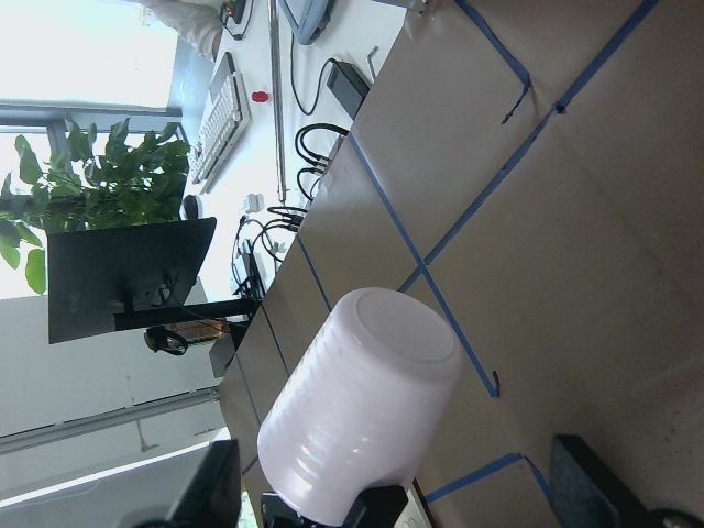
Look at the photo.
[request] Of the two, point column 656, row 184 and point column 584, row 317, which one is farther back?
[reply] That would be point column 584, row 317.
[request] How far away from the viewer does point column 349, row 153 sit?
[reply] Maybe 74.8 centimetres.
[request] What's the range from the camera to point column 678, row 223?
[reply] I'd say 39.2 centimetres.
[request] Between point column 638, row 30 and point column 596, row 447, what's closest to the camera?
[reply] Point column 638, row 30, I think.
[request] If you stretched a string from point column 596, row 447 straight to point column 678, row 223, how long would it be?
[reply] Around 21.7 centimetres, point to point.
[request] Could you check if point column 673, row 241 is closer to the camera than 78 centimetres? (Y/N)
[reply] Y
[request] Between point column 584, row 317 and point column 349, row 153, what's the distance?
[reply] That's roughly 41.3 centimetres.
